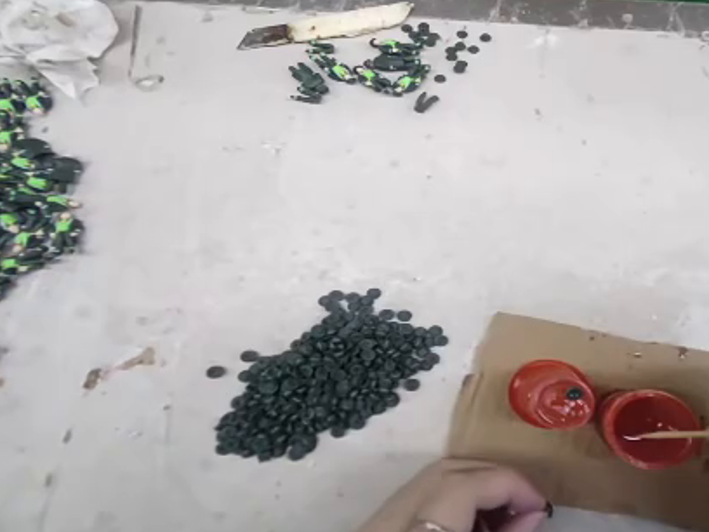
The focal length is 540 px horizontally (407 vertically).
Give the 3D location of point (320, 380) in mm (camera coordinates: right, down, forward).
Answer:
(-12, 66, 270)

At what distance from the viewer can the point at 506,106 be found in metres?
0.288

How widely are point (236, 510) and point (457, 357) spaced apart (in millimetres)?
124

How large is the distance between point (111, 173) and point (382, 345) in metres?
0.187

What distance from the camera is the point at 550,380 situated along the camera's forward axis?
23.2cm

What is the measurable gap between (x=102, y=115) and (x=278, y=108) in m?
0.095

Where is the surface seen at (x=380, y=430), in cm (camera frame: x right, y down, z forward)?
(1.5, 9.7, 27.2)

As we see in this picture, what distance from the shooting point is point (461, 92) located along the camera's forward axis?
0.292m

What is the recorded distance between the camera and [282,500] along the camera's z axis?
27.4 centimetres

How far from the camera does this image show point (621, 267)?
263 mm

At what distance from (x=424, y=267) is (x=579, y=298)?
82 millimetres

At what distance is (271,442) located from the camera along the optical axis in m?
0.276

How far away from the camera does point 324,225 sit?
11.50 inches

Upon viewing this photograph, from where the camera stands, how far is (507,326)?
0.269m

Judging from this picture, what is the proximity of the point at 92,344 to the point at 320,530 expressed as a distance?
15.2 centimetres

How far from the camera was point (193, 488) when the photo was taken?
282 millimetres

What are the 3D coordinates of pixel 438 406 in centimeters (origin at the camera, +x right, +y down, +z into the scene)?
(4.2, 8.5, 27.0)
